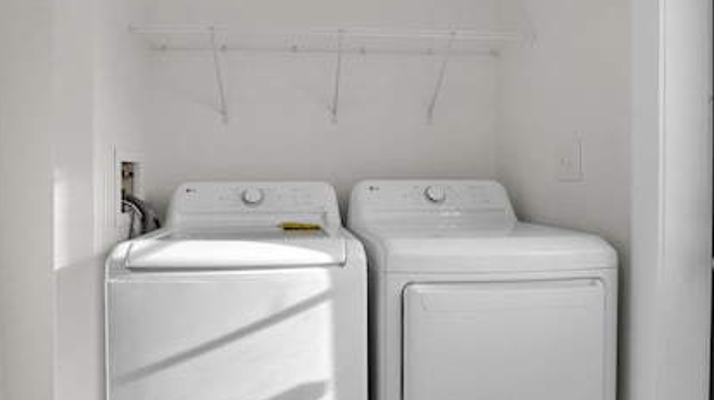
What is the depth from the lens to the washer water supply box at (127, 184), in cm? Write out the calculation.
Edge pixels: (120, 150), (120, 227)
Real span across the line of sight ~ 26.8 cm
Apparent span = 227 - 150 = 77 px
Focal length ~ 510 px
Distance from the camera = focal length * real span / apparent span = 510 * 26.8 / 77 = 177.5 cm
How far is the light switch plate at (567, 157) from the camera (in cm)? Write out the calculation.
Edge pixels: (570, 138), (569, 181)
Real span across the line of sight ~ 14.2 cm
Apparent span = sqrt((570 - 569)**2 + (181 - 138)**2) = 43 px
Distance from the camera = focal length * real span / apparent span = 510 * 14.2 / 43 = 168.4 cm
